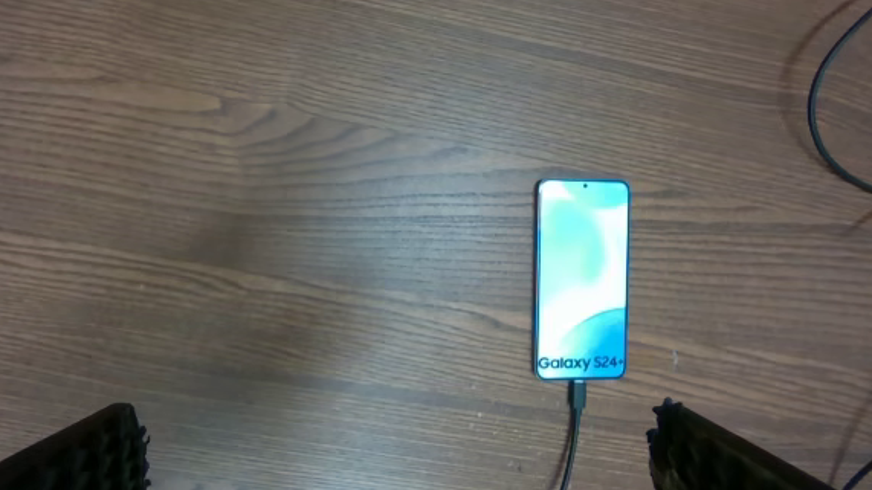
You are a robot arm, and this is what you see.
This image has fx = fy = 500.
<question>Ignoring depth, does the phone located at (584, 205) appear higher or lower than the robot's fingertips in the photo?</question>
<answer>higher</answer>
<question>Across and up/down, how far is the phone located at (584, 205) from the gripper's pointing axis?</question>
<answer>right by 15.4 cm / down by 6.0 cm</answer>
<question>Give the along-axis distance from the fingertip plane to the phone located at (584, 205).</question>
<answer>29.5 cm</answer>
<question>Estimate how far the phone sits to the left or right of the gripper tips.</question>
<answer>right by 15.4 cm</answer>
